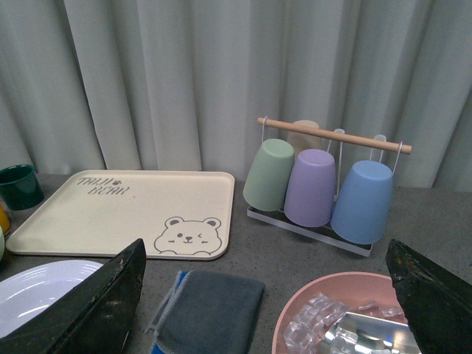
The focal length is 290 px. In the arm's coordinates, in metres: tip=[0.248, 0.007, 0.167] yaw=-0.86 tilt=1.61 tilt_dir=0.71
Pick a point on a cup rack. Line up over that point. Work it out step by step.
Cup rack: at (323, 234)
Going straight down, the gripper lands: below the image
Gap right in the image ≈ 0.134 m
Gap up in the image ≈ 0.326 m
Image right, in the arm's axes = (cos(yaw), sin(yaw)) = (cos(-0.86), sin(-0.86)) = (0.652, -0.758)
Image up, in the arm's axes = (-sin(yaw), cos(yaw)) = (0.758, 0.652)
Move = gap right · image right + gap up · image up = 0.134 · (0.652, -0.758) + 0.326 · (0.758, 0.652) = (0.334, 0.111) m
Goal = tip + move = (0.248, 0.007) + (0.334, 0.111) = (0.582, 0.118) m
Distance to move = √(0.334² + 0.111²) = 0.352 m
Lined up before moving (within 0.02 m)? 0.352 ≥ 0.02, so no
